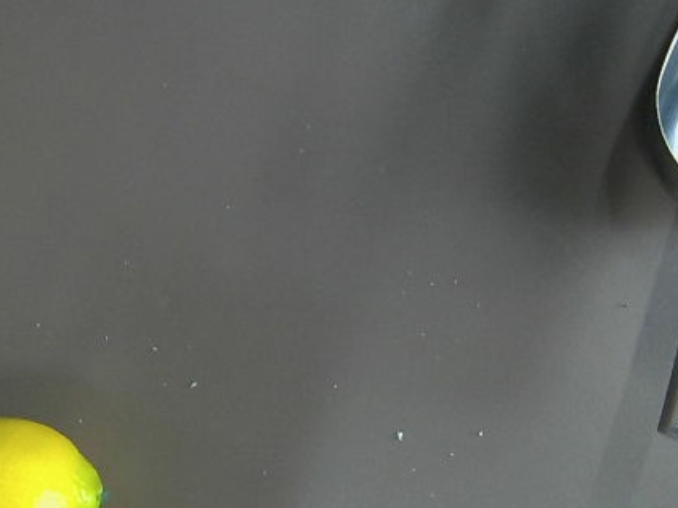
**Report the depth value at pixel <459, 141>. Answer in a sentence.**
The camera depth at pixel <459, 141> is 353 mm.

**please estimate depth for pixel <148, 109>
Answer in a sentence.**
The camera's distance to pixel <148, 109> comes out to 354 mm.

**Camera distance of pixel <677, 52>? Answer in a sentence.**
The camera's distance to pixel <677, 52> comes out to 323 mm.

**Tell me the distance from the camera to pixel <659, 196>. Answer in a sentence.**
The camera's distance to pixel <659, 196> comes out to 351 mm.

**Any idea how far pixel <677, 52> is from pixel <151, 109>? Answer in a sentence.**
The distance separating pixel <677, 52> and pixel <151, 109> is roughly 243 mm.

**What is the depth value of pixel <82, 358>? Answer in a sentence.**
The z-distance from the camera to pixel <82, 358> is 350 mm.

